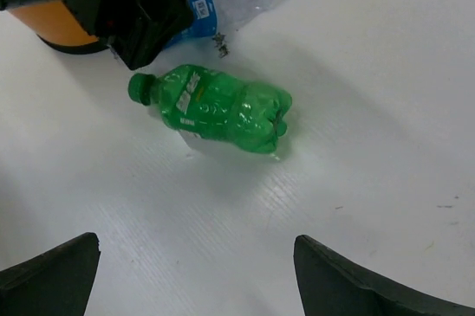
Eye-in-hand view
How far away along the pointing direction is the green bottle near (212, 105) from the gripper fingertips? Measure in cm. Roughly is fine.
17

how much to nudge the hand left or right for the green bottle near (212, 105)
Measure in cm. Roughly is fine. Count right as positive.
+1

